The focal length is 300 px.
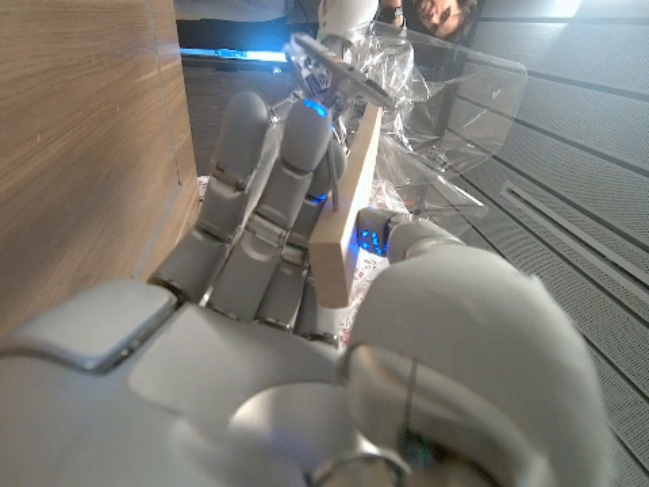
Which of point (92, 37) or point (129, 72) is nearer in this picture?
point (92, 37)

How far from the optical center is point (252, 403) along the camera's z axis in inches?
2.34

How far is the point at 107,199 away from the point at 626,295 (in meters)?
1.22

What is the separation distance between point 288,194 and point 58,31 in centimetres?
40.7

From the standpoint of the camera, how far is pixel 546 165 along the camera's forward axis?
104.2cm

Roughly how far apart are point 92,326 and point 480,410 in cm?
7.5

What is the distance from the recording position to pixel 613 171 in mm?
859

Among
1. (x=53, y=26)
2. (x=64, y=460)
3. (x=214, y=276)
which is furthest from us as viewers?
(x=53, y=26)

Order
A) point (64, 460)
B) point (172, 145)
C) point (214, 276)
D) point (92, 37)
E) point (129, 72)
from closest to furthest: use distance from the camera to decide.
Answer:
point (64, 460)
point (214, 276)
point (92, 37)
point (129, 72)
point (172, 145)

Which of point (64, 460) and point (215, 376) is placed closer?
point (64, 460)

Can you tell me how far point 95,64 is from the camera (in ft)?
1.28

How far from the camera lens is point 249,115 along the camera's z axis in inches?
3.87

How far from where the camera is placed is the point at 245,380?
64 millimetres

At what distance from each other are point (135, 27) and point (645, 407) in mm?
1439

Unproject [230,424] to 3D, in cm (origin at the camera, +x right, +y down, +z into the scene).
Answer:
(-1.8, 3.2, 5.5)

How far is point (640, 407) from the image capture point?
86.4 cm

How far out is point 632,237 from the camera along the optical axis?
0.83 metres

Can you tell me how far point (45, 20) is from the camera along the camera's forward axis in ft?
0.97

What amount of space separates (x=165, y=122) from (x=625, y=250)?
3.944 ft

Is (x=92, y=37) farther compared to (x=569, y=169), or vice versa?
(x=569, y=169)

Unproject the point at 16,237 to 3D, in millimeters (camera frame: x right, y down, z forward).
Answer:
(-281, -5, 251)

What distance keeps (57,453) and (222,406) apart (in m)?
0.03

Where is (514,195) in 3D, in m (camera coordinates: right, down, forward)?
(0.689, -0.160, 1.177)
